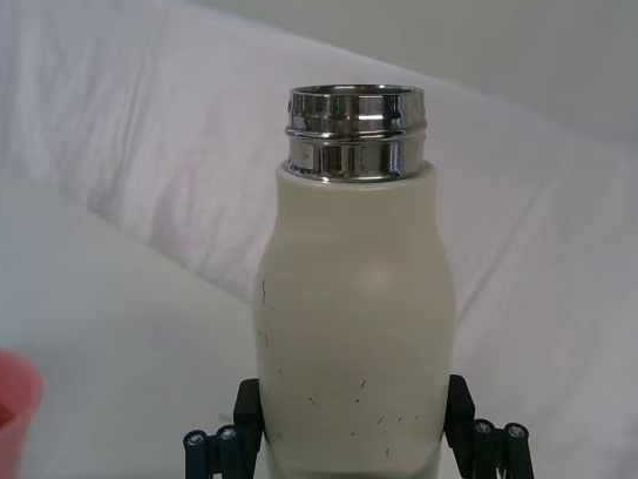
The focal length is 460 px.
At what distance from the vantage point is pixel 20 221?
0.575m

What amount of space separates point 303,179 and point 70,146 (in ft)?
2.518

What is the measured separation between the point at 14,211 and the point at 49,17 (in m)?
0.356

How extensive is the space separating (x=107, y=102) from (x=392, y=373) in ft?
2.367

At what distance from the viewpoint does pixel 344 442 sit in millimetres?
138

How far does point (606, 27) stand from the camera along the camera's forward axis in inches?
23.02

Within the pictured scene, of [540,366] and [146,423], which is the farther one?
[540,366]

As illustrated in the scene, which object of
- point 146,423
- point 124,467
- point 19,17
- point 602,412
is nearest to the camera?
point 124,467

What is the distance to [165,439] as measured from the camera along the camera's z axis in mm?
334

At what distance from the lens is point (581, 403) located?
447mm

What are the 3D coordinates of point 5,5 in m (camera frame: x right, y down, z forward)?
(-0.526, -0.393, 0.790)

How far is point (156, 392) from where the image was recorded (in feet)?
1.233

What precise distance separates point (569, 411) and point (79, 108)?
793 millimetres

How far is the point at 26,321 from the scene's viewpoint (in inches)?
16.00

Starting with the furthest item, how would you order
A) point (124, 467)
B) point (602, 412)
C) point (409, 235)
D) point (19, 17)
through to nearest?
point (19, 17) → point (602, 412) → point (124, 467) → point (409, 235)

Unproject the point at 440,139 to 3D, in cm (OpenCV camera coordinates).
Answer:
(13.0, -10.7, 49.0)

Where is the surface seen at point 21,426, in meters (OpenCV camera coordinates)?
(-0.138, 0.087, 0.217)

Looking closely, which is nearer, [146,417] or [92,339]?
[146,417]

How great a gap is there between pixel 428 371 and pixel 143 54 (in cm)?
68.0

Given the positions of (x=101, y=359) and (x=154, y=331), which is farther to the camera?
(x=154, y=331)

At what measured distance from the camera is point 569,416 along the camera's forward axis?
0.453 meters

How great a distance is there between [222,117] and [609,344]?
0.520 metres

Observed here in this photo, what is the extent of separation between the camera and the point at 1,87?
0.821m
